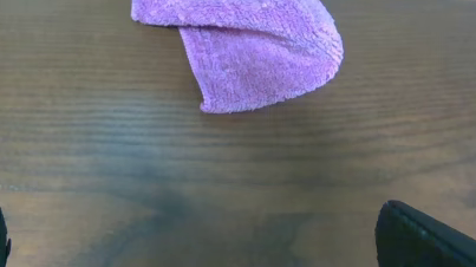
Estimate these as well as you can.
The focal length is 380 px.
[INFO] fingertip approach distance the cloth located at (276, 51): 14.2 cm
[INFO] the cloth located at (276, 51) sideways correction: right 5.2 cm
